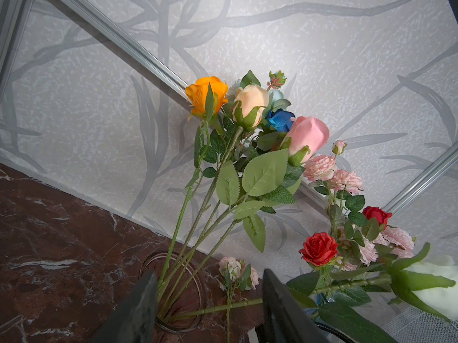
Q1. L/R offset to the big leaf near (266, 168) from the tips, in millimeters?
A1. Probably 76 millimeters right.

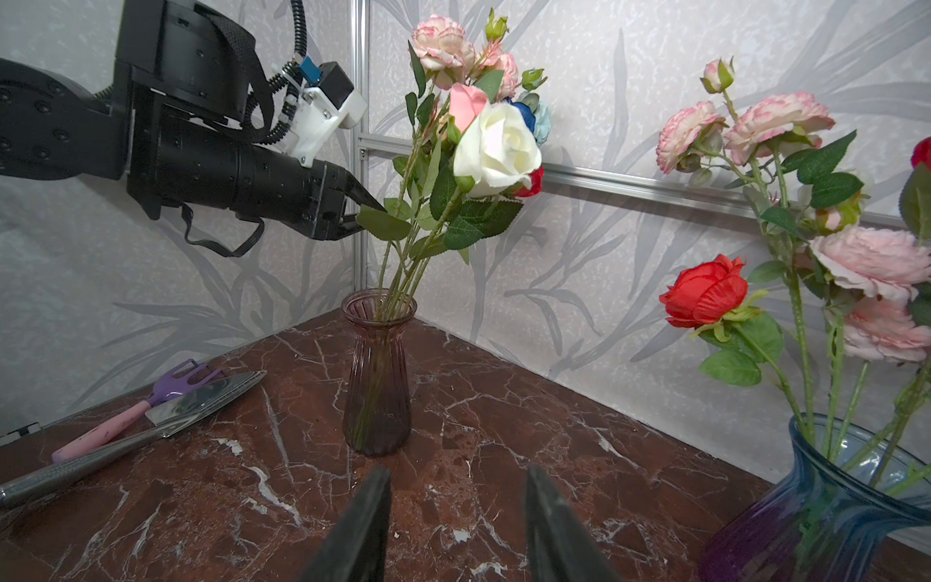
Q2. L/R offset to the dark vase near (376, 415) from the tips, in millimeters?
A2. Probably 104 millimeters left.

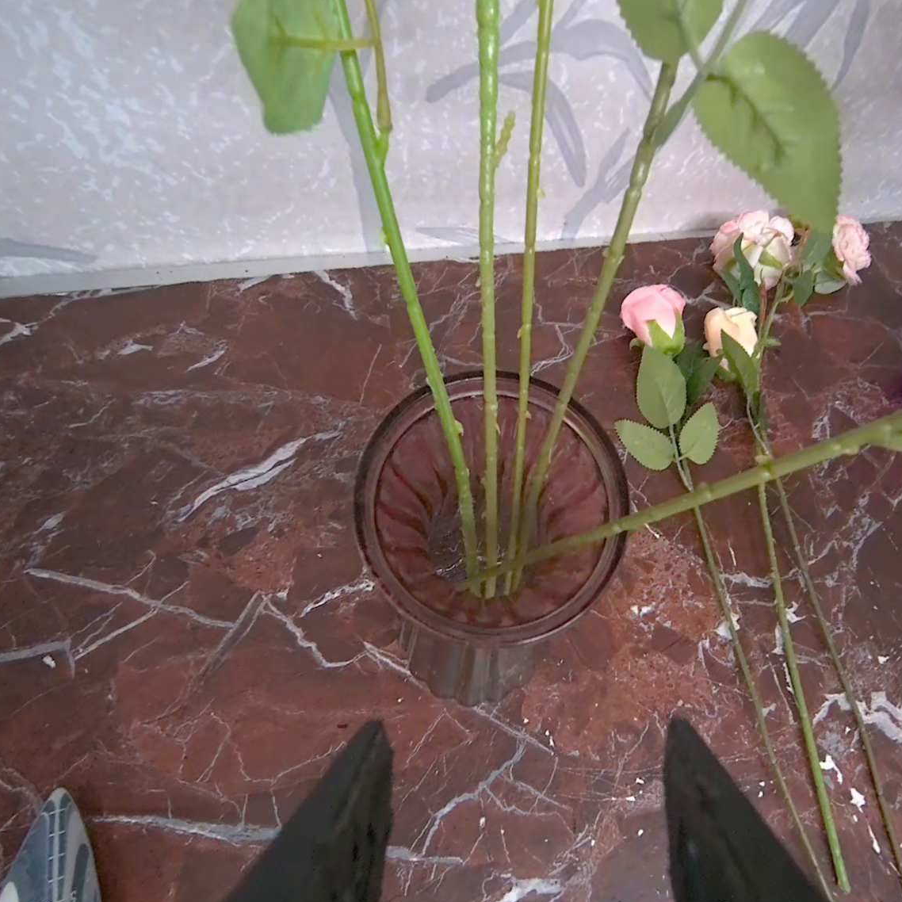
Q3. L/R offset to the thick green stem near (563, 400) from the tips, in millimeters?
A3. Probably 16 millimeters right.

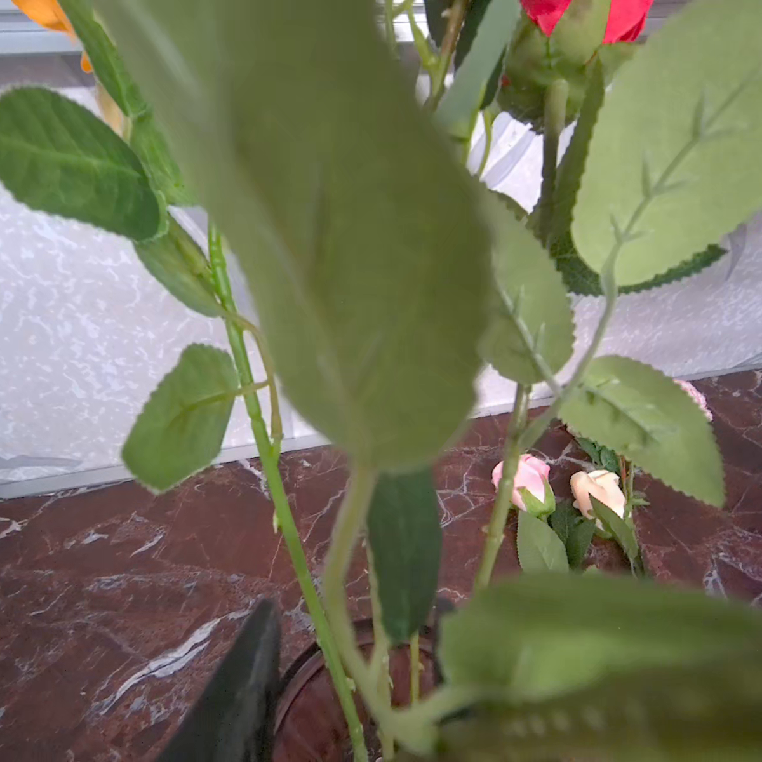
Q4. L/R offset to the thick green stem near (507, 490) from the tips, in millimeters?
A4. Probably 47 millimeters right.

